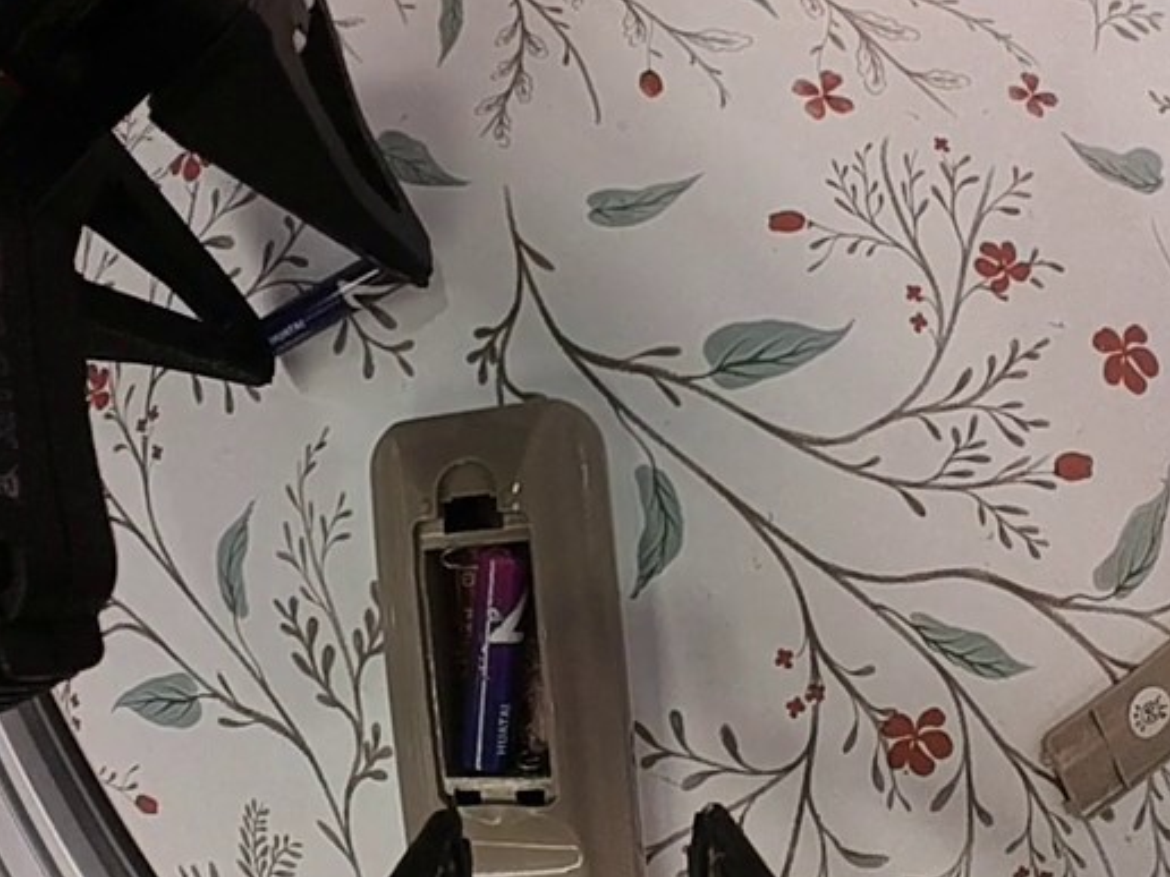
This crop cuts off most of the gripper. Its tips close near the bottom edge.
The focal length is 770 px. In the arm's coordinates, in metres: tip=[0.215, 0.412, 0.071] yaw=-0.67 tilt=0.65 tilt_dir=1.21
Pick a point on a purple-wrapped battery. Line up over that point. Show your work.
Purple-wrapped battery: at (495, 699)
Spot straight below the gripper: (629, 761)
Offset right in the picture ≈ -0.025 m
Offset up in the picture ≈ 0.012 m
Picture right, in the arm's axes = (cos(yaw), sin(yaw)) = (cos(-0.67), sin(-0.67)) = (0.784, -0.621)
Picture up, in the arm's axes = (-sin(yaw), cos(yaw)) = (0.621, 0.784)
Move = offset right × picture right + offset up × picture up = -0.025 × (0.784, -0.621) + 0.012 × (0.621, 0.784) = (-0.012, 0.025) m
New position = tip + move = (0.215, 0.412) + (-0.012, 0.025) = (0.203, 0.437) m
Length of the move = √((-0.012)² + 0.025²) = 0.028 m
Lined up before the move (within 0.02 m)? 0.028 ≥ 0.02, so no
